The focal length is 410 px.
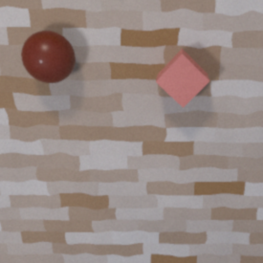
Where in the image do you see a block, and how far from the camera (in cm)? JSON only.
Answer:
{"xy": [182, 79], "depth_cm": 34.2}

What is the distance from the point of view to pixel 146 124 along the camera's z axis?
1.287 feet

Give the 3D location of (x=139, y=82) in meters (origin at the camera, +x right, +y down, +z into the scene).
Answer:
(0.009, -0.044, 0.380)

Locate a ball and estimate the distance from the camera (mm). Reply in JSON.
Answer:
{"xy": [48, 57], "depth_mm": 339}

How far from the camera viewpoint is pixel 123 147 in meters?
0.403

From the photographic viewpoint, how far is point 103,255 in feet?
1.465

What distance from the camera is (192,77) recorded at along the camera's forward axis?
34.1 cm

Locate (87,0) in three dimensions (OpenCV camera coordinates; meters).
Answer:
(-0.036, -0.110, 0.363)

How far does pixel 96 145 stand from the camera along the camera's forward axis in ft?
1.329

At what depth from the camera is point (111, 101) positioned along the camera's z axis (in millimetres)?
389

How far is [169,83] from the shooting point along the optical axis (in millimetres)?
345

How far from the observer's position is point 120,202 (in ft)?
1.386
